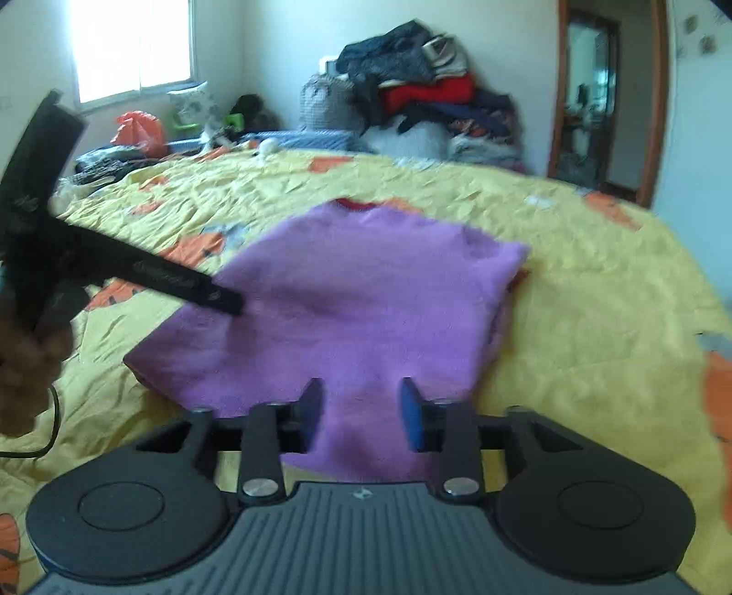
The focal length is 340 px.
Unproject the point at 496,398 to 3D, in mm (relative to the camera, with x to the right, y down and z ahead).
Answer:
(82, 56, 194)

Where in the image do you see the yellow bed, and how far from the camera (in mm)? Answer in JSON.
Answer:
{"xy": [595, 275], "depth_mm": 310}

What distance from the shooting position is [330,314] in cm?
23.2

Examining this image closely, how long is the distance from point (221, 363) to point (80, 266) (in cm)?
10.5

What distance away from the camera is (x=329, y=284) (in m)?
0.25

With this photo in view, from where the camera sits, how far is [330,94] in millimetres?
1694

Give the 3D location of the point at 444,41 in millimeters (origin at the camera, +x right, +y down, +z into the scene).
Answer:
(507, -1660, 1614)

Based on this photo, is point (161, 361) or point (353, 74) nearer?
point (161, 361)

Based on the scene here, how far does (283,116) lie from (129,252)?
306.1 cm

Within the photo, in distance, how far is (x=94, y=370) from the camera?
0.705 feet

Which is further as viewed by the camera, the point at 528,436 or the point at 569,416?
the point at 569,416

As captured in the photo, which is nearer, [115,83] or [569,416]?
[569,416]

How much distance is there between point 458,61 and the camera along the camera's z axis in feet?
5.30

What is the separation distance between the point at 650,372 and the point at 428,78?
1900 millimetres

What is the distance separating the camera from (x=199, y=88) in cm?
203.9

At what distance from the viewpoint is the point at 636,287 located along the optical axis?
290 millimetres

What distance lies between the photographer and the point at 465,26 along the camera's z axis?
1650mm

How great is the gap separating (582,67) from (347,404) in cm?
444.1
